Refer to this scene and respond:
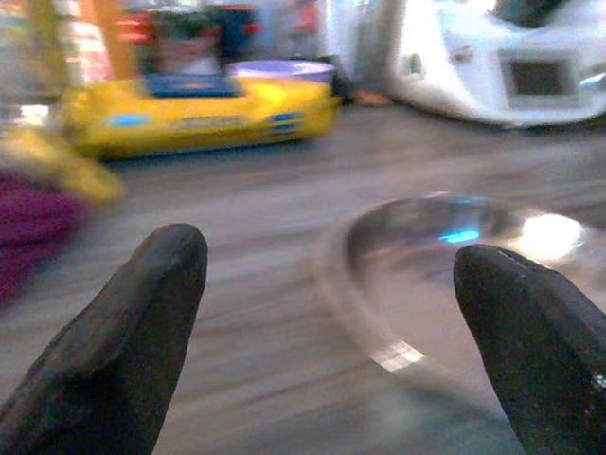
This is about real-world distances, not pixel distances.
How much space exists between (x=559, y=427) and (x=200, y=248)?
0.079m

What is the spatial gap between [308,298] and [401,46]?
51.1 cm

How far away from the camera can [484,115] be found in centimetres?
47.2

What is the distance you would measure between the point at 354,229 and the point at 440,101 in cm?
39.2

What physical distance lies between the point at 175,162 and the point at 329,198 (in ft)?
0.508

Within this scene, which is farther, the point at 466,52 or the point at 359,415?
the point at 466,52

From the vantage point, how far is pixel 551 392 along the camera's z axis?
0.065 metres

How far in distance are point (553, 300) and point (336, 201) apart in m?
0.234

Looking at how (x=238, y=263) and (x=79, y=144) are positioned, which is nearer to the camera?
(x=238, y=263)

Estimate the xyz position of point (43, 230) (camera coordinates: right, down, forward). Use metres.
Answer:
(-0.149, 0.003, 0.214)

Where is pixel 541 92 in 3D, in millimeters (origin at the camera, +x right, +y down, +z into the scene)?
(301, -170, 484)

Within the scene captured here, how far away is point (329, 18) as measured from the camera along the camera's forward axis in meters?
0.593

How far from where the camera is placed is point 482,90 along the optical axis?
472 mm

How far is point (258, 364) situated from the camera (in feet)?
0.529

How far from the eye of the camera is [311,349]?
0.169 meters

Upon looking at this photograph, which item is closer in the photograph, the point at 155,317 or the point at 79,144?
the point at 155,317

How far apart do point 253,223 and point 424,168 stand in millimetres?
193

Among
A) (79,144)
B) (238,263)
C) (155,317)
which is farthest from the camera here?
(79,144)

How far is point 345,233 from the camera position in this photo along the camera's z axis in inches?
8.00

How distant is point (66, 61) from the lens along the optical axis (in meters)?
0.529

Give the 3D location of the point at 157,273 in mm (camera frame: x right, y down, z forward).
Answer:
(-28, 9, 72)

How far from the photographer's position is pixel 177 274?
3.05 inches

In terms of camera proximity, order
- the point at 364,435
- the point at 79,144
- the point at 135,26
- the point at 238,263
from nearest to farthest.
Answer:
the point at 364,435 < the point at 238,263 < the point at 79,144 < the point at 135,26
